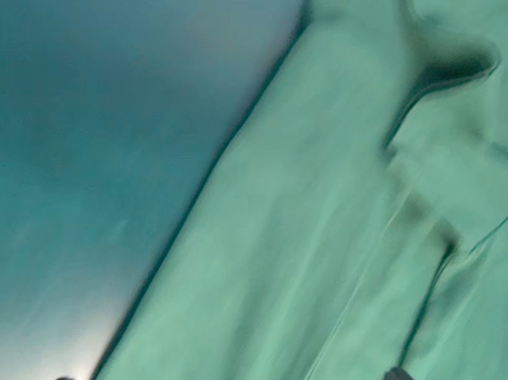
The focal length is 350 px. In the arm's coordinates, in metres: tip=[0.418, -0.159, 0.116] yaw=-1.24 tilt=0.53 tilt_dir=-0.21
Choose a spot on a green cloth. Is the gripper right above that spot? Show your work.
Green cloth: at (394, 205)
Going straight down, the gripper lands at: (165, 265)
Gap right in the image ≈ 0.150 m
Gap up in the image ≈ 0.026 m
Image right, in the arm's axes = (cos(yaw), sin(yaw)) = (cos(-1.24), sin(-1.24)) = (0.325, -0.946)
Image up, in the arm's axes = (-sin(yaw), cos(yaw)) = (0.946, 0.325)
Move = gap right × image right + gap up × image up = 0.150 × (0.325, -0.946) + 0.026 × (0.946, 0.325) = (0.073, -0.133) m
New position = tip + move = (0.418, -0.159) + (0.073, -0.133) = (0.491, -0.292) m
Distance to move = √(0.073² + (-0.133)²) = 0.152 m
Lined up (within 0.02 m)? 0.152 ≥ 0.02, so no
